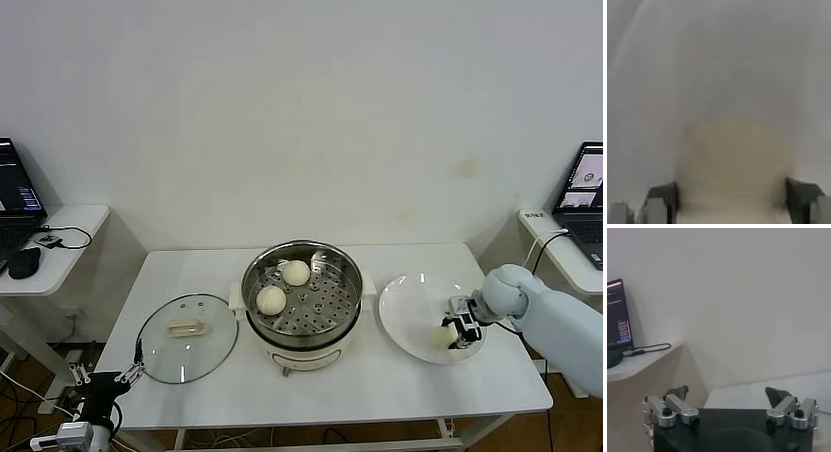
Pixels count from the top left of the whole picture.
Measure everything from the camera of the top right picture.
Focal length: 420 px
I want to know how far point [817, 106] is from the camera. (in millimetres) roughly 266 mm
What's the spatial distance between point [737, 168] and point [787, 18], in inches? roughly 3.8 in
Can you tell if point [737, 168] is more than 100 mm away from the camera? yes
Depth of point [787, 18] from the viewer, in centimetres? roughly 25.4 cm
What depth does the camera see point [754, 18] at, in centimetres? roughly 24.7 cm
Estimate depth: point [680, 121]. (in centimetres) roughly 24.3 cm
